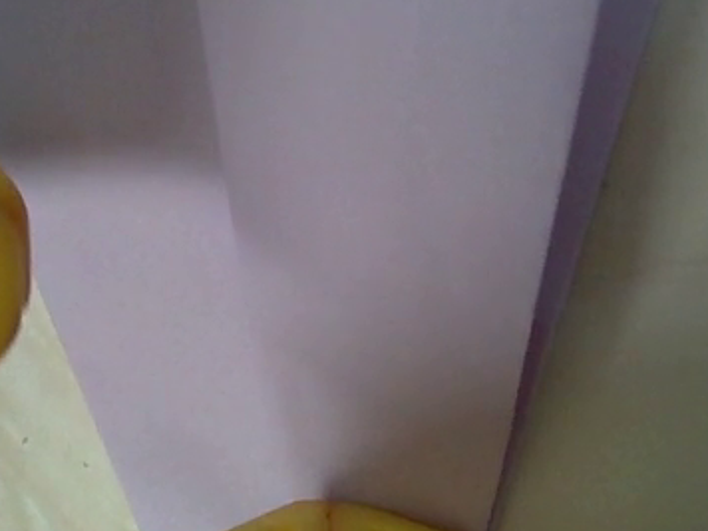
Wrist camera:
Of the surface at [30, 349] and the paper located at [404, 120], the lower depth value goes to the paper located at [404, 120].
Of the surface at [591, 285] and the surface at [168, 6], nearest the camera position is the surface at [591, 285].
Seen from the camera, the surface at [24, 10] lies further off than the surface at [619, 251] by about 4 cm.
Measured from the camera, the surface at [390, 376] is 8 cm away.
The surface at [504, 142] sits 7 cm from the camera.
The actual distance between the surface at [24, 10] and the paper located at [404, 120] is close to 6 cm.
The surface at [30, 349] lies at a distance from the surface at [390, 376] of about 7 cm.
